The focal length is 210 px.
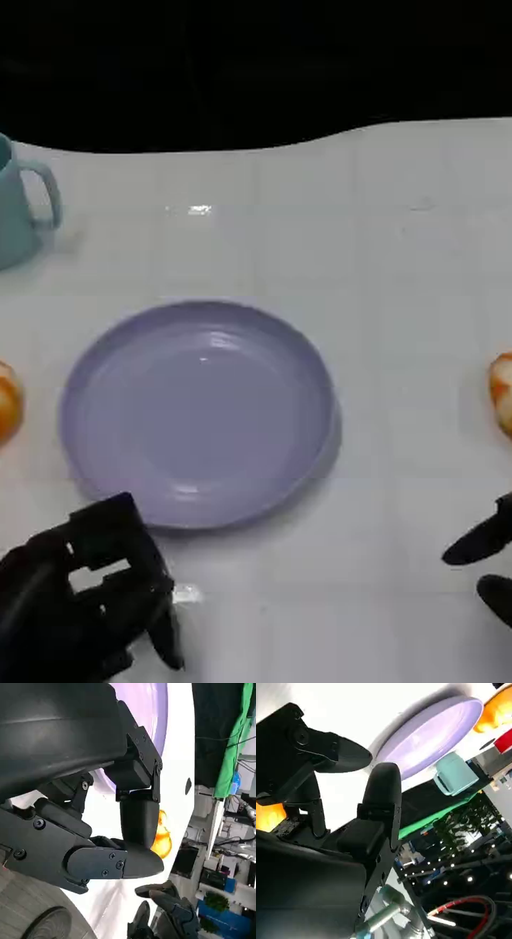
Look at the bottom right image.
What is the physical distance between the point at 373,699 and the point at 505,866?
5.244 meters

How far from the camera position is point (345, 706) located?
7.97 inches

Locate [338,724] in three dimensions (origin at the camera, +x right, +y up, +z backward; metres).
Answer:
(-0.048, 0.091, -0.218)

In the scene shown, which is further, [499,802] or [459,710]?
[499,802]

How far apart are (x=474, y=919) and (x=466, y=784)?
15.794ft

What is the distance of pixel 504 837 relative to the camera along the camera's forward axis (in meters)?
4.573

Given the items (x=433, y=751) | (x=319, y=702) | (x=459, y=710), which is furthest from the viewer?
(x=433, y=751)

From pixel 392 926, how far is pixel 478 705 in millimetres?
1744

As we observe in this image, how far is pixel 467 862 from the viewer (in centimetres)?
512.2

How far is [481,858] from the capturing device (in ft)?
16.100

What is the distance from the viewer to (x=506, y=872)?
4.559 m

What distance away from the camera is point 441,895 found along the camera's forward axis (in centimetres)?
548.2

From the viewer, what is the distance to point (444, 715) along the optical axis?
310 mm

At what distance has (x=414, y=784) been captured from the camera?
646 mm

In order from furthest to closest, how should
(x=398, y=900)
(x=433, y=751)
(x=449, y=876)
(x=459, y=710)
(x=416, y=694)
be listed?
(x=449, y=876), (x=398, y=900), (x=433, y=751), (x=459, y=710), (x=416, y=694)

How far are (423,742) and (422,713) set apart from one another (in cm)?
11.1

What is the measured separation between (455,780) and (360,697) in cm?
39.7

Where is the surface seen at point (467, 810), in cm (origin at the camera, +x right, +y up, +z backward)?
(161.2, 1.4, -419.8)

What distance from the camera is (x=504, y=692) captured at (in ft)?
1.201

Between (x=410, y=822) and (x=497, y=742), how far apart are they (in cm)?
45.3

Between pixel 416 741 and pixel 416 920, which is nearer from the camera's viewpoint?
pixel 416 741

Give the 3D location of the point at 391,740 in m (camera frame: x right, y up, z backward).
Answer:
(0.009, 0.092, -0.275)

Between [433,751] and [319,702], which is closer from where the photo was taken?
[319,702]
